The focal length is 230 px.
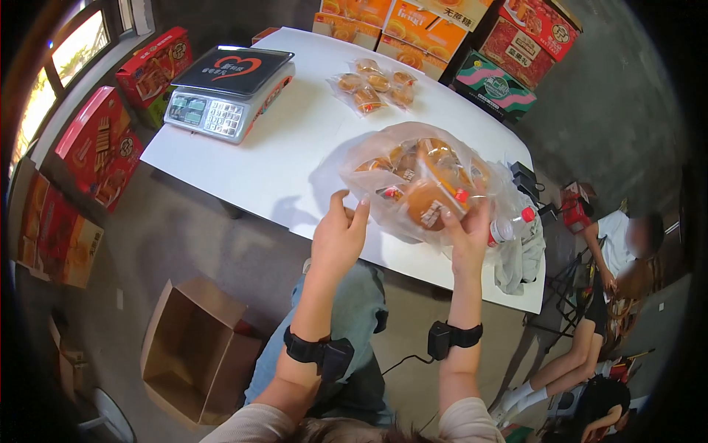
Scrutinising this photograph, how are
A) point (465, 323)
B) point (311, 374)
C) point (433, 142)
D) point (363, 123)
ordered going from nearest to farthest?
point (311, 374) < point (465, 323) < point (433, 142) < point (363, 123)

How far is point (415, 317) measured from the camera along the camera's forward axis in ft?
2.66

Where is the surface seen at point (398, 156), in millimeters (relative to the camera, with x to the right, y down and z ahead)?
(92, -120, 437)

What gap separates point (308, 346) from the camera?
0.26m

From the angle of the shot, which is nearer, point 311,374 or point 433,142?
point 311,374

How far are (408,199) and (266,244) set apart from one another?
0.74 meters

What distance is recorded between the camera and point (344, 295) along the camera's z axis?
338 mm

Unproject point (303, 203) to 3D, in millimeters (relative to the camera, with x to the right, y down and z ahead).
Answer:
(-110, -28, 505)

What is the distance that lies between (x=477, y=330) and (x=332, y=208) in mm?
301

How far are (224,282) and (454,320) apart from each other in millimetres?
823

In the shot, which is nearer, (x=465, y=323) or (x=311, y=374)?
(x=311, y=374)

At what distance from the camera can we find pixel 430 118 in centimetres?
71.9

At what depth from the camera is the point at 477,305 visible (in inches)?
11.39

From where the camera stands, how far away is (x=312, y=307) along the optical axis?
0.889ft

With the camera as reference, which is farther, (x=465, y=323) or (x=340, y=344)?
(x=465, y=323)

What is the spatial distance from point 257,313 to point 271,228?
0.36 meters

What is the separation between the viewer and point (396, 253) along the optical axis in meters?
0.52

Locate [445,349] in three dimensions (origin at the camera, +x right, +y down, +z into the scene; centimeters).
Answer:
(15.1, 21.5, 29.9)

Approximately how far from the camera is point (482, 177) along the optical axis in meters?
0.42

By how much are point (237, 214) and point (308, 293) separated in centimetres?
77.9

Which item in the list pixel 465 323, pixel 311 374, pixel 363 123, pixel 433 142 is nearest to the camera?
pixel 311 374

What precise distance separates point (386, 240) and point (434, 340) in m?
0.26

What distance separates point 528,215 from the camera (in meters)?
0.38
